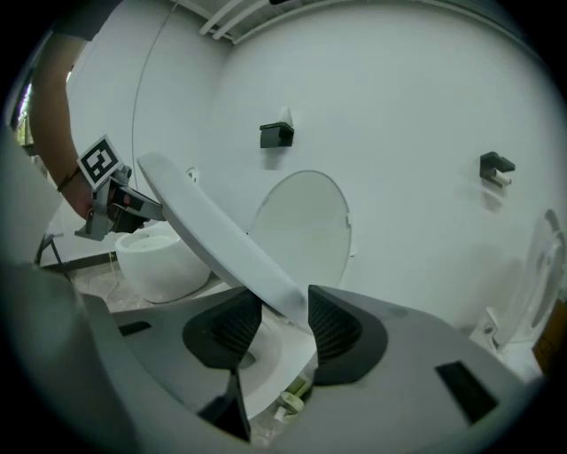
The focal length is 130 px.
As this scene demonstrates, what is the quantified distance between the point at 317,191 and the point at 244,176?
720 millimetres

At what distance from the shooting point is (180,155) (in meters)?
1.124

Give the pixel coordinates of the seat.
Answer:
(213,230)

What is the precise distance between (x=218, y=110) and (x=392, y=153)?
1605 millimetres

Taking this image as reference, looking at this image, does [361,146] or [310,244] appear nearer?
[310,244]

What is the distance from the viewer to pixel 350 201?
58.2 centimetres

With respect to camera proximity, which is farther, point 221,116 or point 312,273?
point 221,116

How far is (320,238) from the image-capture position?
375 millimetres

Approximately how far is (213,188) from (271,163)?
0.736m

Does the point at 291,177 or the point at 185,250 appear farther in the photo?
the point at 185,250

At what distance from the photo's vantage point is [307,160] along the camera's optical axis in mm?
667

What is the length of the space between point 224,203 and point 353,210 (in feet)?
3.293

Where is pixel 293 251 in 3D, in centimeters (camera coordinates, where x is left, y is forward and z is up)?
(-2.3, 41.4, -9.1)

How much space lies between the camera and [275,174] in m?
0.786

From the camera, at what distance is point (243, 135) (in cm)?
90.0

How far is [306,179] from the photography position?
0.413 meters

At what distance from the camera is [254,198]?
89.5 cm

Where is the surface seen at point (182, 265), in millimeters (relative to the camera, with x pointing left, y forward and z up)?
(607, 647, -253)
